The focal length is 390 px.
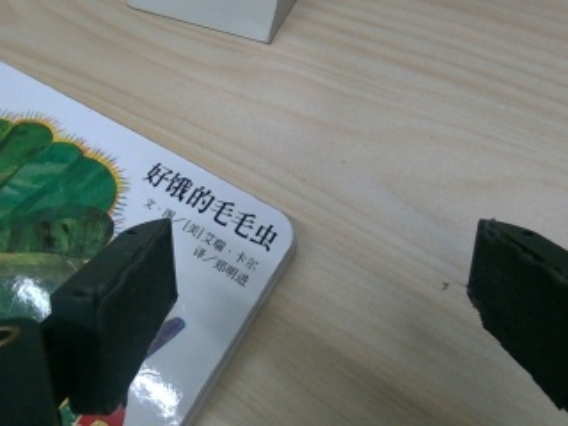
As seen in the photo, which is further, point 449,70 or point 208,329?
point 449,70

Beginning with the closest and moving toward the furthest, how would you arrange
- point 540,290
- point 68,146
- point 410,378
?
1. point 540,290
2. point 410,378
3. point 68,146

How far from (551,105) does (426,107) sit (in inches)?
1.72

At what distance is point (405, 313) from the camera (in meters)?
0.120

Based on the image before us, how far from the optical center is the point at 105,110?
0.166 meters

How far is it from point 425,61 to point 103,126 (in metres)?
0.127

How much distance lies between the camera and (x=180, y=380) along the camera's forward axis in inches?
4.47

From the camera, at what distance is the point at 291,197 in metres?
0.139

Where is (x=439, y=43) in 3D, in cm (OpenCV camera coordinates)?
(6.3, -6.9, 15.5)

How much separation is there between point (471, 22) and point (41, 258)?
185 mm

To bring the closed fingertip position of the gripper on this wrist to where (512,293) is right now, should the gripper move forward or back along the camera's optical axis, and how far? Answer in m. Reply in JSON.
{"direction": "back", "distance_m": 0.035}

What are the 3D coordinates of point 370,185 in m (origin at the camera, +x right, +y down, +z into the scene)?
(0.031, -0.010, 0.137)

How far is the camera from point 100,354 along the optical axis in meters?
0.062

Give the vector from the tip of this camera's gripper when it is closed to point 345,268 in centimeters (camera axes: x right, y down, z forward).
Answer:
(1.0, 1.2, 1.5)

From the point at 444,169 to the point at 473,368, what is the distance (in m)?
0.065

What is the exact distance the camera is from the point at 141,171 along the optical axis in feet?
0.447

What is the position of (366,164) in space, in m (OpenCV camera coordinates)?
(0.030, -0.018, 0.140)

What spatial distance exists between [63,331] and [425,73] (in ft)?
0.484

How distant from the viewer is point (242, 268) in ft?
0.400

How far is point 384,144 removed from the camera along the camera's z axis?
0.466 feet

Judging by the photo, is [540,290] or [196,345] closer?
[540,290]

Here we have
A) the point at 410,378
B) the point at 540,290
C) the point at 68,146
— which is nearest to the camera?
the point at 540,290

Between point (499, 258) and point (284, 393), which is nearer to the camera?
point (499, 258)

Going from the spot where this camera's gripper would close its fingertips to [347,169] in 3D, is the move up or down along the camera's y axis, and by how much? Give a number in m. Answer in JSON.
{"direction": "up", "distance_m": 0.022}

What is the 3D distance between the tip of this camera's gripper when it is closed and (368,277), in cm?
2.6

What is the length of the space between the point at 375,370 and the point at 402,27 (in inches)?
5.32

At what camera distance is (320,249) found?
131 millimetres
